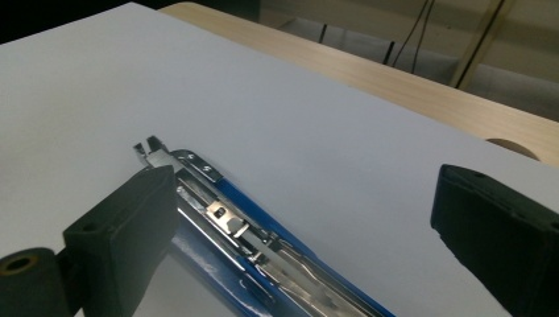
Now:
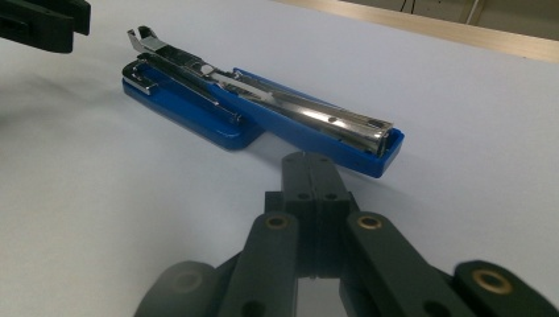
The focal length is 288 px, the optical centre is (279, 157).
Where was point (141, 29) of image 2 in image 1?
[150, 140]
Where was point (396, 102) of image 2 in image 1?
hidden
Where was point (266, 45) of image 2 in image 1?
[293, 139]
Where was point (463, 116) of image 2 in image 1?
hidden
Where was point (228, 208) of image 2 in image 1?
out of view
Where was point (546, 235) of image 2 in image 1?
out of view
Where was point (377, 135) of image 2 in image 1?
out of view
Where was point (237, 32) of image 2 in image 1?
[258, 114]
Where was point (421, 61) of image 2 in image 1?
hidden
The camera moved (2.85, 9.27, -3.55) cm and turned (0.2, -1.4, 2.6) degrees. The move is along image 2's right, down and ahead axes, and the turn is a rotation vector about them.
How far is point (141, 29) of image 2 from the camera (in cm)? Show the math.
Match in image 1: (150, 140)
Lens distortion: small
Without the rotation = (150, 140) rotated by (-0.2, 1.4, -2.6) degrees = (158, 147)
Parallax in y = 147 - 29 = 118 px
Pixels from centre = 147 - 157 = -10 px
Depth = (focal length × move down - pixels from centre × move ahead) / parallax = (288 × 9.27 - (-10) × (-3.55)) / 118 = (2669.76 - 35.5) / 118 = 2634.26 / 118 = 22.3 cm
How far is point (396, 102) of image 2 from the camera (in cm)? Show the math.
Match in image 1: hidden, so can't triangulate
Estimated depth ≈ 20.4 cm
